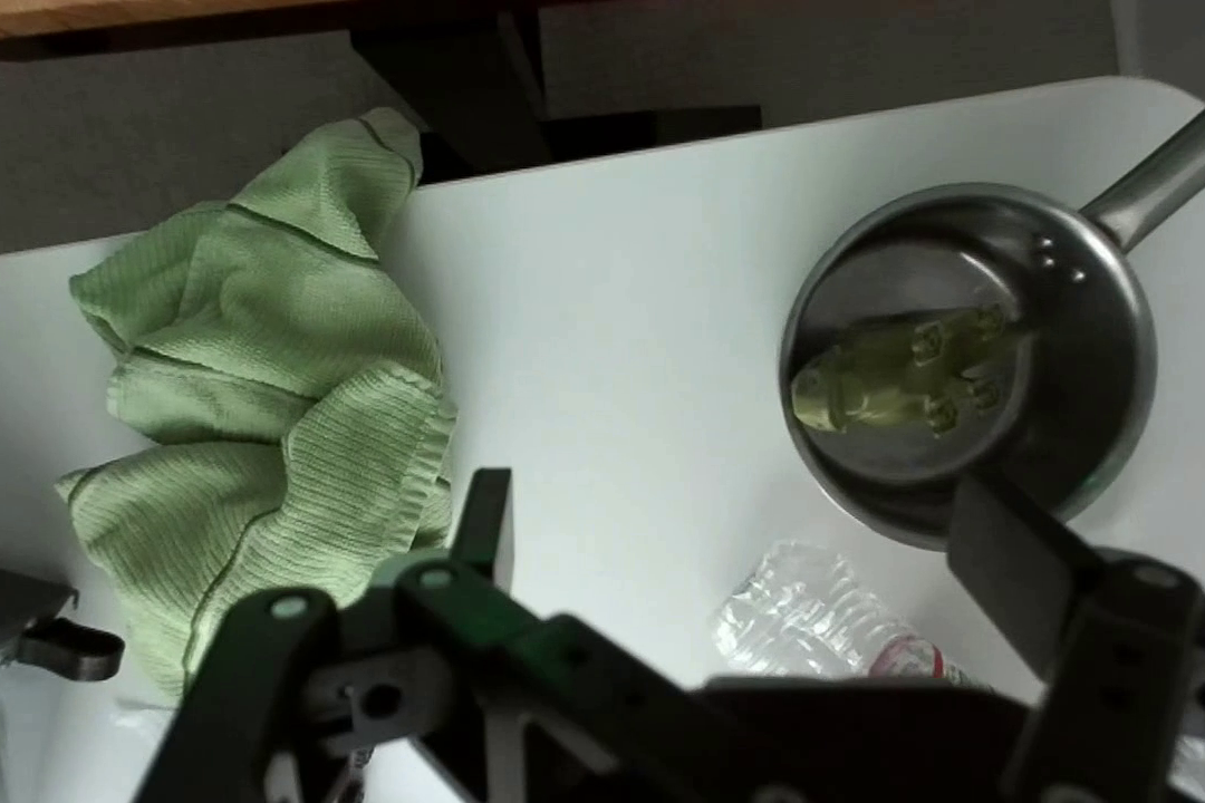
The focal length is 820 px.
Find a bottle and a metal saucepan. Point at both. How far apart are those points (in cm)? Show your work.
Bottle: pixel (807, 622), depth ≈ 42.6 cm
Metal saucepan: pixel (971, 243), depth ≈ 39.3 cm
Gap across the image ≈ 20.3 cm
Depth gap = 42.6 − 39.3 = 3.3 cm
Distance = √(gap across the image² + depth gap²) = √(20.3² + 3.3²) = 20.6 cm
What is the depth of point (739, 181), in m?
0.41
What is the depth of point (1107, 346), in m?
0.35
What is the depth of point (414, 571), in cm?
11.7
